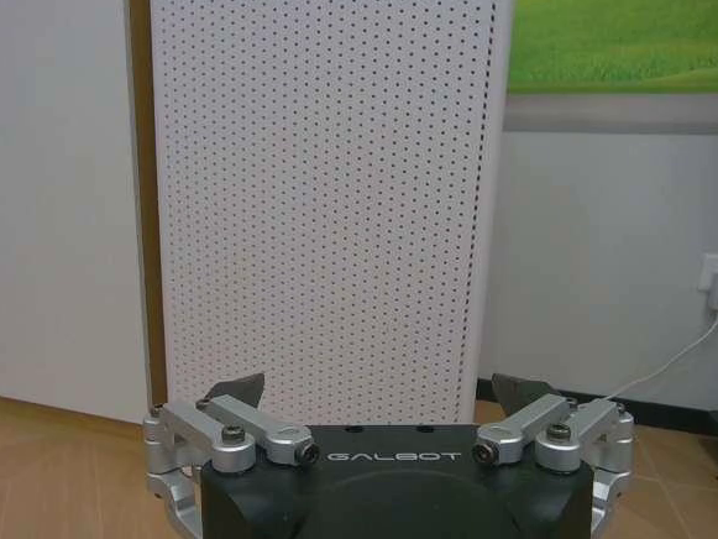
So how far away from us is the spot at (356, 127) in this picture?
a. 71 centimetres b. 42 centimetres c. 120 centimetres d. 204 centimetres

a

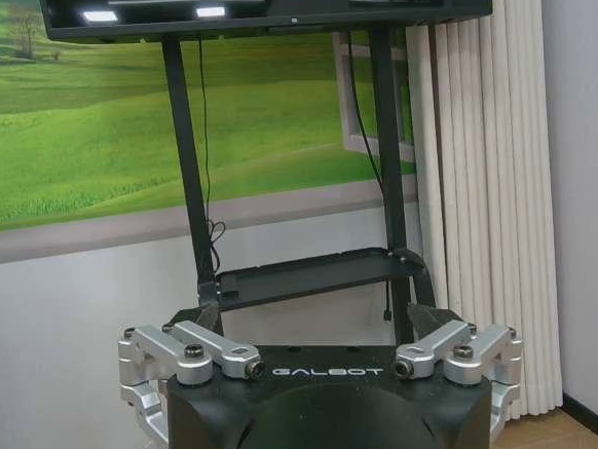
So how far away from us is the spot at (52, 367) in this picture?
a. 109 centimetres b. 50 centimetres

a

